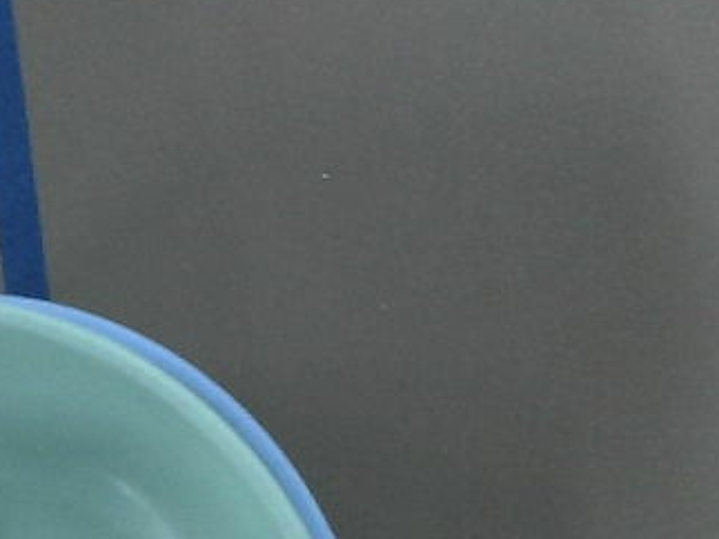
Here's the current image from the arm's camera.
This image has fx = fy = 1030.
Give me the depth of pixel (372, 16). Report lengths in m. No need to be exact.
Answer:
approx. 0.22 metres
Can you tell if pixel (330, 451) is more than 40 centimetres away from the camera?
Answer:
nope
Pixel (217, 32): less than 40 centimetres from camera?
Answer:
yep
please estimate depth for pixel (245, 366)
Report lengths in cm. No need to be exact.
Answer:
approx. 22 centimetres
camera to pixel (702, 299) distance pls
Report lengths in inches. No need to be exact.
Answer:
approx. 8 inches
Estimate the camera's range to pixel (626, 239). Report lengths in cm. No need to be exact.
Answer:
approx. 22 centimetres
